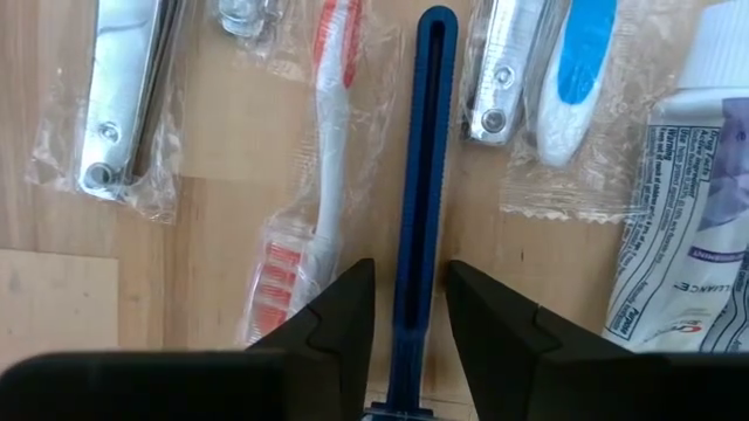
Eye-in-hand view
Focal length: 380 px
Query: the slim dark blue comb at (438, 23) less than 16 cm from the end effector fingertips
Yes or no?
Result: Yes.
